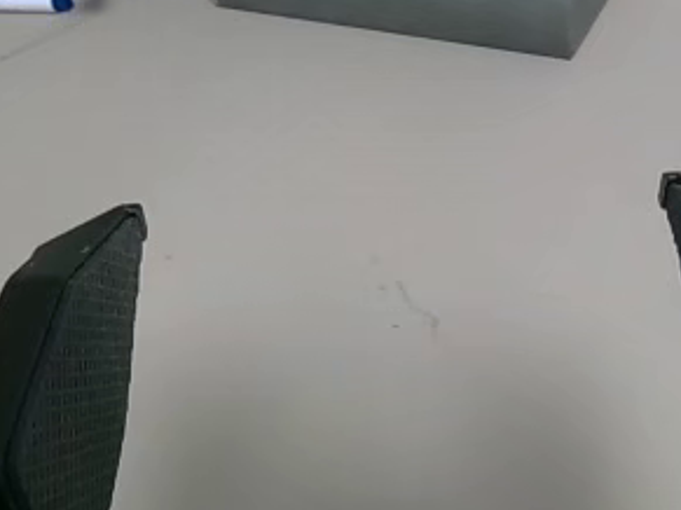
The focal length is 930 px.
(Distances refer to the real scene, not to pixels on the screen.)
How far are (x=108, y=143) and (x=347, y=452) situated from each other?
16.8 centimetres

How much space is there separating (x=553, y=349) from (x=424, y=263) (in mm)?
51

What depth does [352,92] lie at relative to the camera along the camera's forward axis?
357 mm

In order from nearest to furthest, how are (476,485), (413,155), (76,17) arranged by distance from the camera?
(476,485) < (413,155) < (76,17)

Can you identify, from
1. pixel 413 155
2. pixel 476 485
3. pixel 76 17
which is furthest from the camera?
pixel 76 17

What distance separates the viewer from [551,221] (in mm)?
301

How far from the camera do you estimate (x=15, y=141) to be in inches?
14.60

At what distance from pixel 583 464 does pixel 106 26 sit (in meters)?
0.286

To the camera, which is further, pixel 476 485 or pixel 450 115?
pixel 450 115

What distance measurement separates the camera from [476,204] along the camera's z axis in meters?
0.311

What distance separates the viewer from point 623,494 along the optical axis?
0.791ft

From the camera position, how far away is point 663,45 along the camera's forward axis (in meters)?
0.347

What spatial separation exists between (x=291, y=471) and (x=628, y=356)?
10.0cm

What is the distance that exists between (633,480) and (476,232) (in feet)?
0.309

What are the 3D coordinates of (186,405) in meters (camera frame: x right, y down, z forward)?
(-0.045, 0.044, 0.279)

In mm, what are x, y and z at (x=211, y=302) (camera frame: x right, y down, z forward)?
(-41, 15, 302)

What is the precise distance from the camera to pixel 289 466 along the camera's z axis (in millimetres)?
261

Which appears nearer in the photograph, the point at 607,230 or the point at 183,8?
the point at 607,230

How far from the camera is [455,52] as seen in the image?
14.26 inches

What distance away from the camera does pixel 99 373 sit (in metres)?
0.106

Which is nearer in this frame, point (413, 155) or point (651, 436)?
point (651, 436)

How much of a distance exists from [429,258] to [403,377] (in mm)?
45

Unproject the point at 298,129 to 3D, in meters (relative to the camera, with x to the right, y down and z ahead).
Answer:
(-0.015, -0.048, 0.348)
